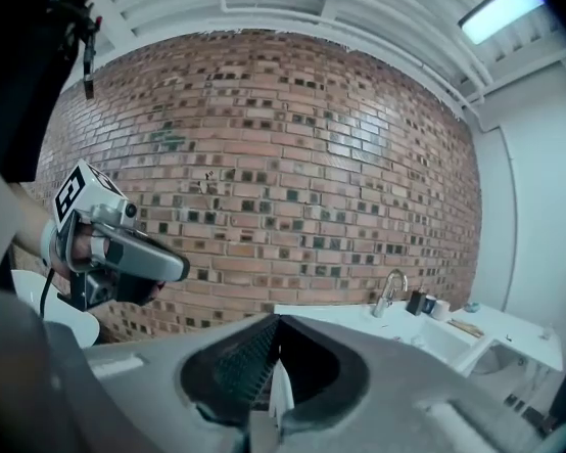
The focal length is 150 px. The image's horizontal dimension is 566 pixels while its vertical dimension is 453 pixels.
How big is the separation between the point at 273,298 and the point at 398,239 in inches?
27.18

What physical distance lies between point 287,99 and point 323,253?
721 mm

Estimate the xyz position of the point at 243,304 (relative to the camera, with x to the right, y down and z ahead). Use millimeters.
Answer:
(-169, 332, 604)

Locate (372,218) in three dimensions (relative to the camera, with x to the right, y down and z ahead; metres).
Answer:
(0.419, -0.042, 0.668)

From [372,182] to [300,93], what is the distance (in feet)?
1.799

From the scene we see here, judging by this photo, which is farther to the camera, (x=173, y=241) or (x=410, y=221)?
(x=410, y=221)

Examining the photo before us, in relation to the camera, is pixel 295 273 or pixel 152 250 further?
pixel 295 273

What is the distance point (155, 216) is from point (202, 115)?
0.492 meters

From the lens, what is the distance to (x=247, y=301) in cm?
60.6

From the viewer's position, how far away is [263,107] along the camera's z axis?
60.1 cm

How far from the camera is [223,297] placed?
59.3 cm

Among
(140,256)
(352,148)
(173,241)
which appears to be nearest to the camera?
(140,256)

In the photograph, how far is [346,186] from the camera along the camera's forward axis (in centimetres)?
65.0

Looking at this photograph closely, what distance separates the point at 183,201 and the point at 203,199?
0.299 ft

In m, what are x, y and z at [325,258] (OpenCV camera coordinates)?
(0.183, 0.135, 0.642)

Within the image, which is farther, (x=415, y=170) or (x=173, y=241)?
(x=415, y=170)

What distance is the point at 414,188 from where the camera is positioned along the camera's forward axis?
703mm

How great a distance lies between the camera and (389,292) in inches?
25.01

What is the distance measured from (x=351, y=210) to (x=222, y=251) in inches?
22.86

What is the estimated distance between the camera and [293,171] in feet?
2.039

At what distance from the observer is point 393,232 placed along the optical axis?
68.5 cm

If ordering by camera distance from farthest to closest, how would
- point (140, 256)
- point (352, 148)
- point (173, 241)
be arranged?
point (352, 148) → point (173, 241) → point (140, 256)

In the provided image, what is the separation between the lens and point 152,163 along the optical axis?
54.4 centimetres
